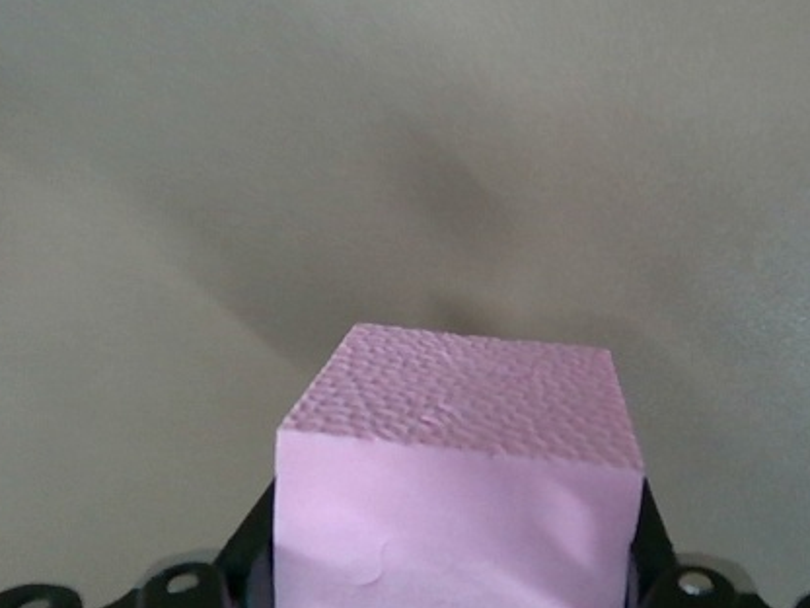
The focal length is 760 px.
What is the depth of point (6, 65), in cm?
22.7
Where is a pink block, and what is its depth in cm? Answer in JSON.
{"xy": [458, 474], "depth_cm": 12.3}
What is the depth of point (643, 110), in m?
0.22
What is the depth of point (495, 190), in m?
0.23
